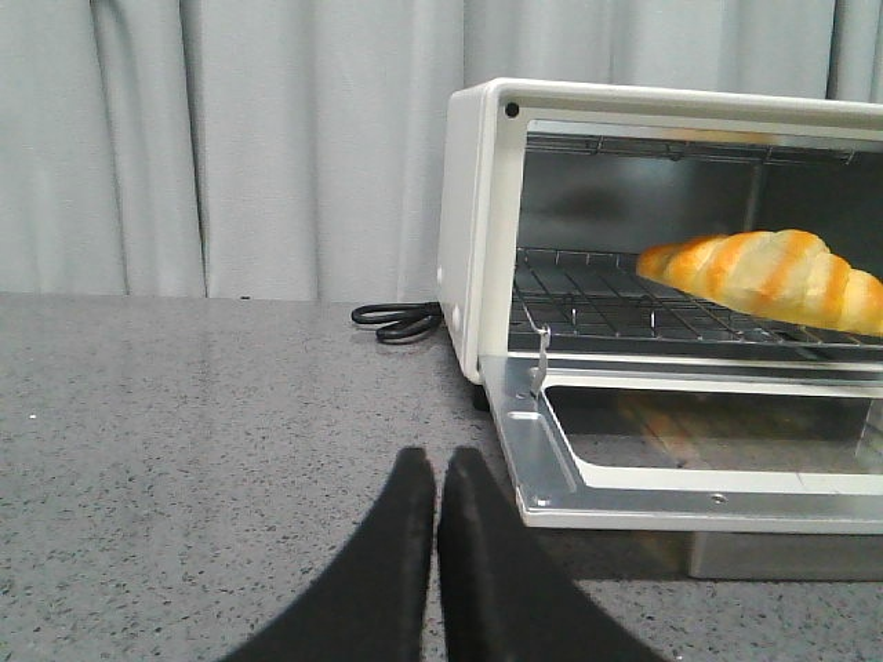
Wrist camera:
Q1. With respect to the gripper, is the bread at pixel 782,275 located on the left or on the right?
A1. right

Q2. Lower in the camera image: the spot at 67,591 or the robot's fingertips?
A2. the spot at 67,591

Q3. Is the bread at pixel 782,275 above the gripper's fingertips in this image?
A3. yes

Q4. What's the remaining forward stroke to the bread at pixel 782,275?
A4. approx. 282 millimeters

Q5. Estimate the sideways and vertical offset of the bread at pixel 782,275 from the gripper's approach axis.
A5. right: 204 millimeters, down: 53 millimeters

